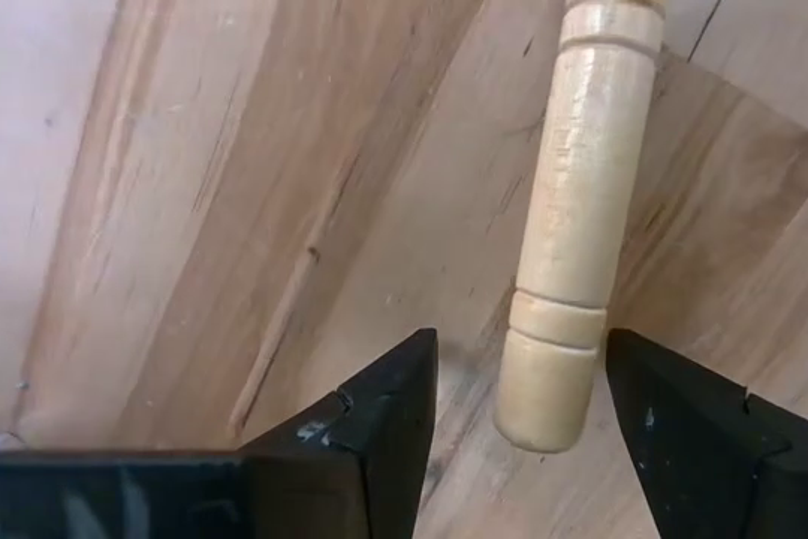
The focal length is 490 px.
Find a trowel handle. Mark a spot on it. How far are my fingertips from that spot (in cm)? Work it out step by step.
Where the fingertips would meet: at (522, 358), depth ≈ 11.0 cm
Trowel handle: at (578, 225), depth ≈ 8.3 cm
Forward = object depth - fingertip depth = 8.3 - 11.0 = -2.7 cm
Right of the fingertips ≈ 0.7 cm
Down from the fingertips ≈ -2.7 cm
Total distance = √(forward² + right² + down²) = √((-2.7)² + 0.7² + (-2.7)²) = 3.9 cm
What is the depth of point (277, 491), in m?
0.040
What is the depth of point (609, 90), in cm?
7.9
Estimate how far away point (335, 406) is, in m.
0.069
